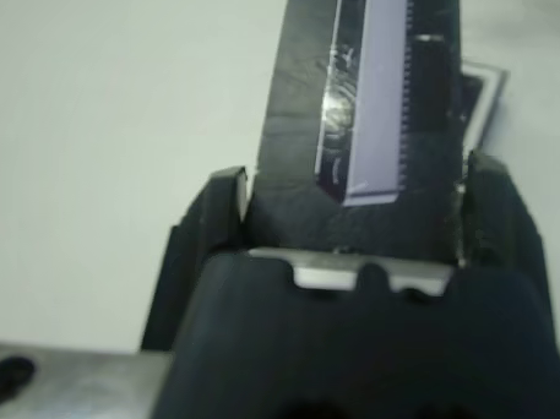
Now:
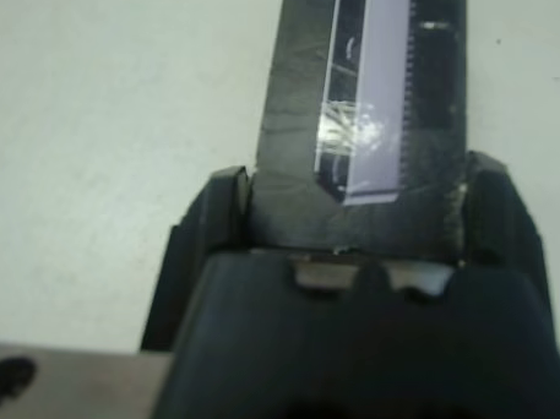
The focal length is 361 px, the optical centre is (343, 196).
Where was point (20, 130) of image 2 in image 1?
[255, 134]
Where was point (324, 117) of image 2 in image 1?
moved
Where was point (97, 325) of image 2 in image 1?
hidden
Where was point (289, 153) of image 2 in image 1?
moved
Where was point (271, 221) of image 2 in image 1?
moved
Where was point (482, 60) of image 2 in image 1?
[527, 119]
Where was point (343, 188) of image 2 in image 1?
moved
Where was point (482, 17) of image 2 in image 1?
[535, 91]
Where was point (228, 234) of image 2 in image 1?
on the gripper
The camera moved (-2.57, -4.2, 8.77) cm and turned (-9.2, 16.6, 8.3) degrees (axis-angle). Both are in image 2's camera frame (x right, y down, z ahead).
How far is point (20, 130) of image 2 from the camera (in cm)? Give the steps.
Same point in image 1: (255, 134)
Lens distortion: small
With the camera's turn undone = (255, 134) rotated by (9.2, -16.6, -8.3) degrees = (111, 84)
Disparity in x = 111 - 20 = 91 px
Pixels from centre = 111 - 343 = -232 px
Depth = (focal length * move right - pixels from centre * move ahead) / disparity = (361 * (-2.57) - (-232) * 8.77) / 91 = (-927.77 - (-2034.64)) / 91 = 1106.87 / 91 = 12.2 cm
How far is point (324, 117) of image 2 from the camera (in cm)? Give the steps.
Same point in image 1: it moved, so can't triangulate
Depth ~ 10.0 cm
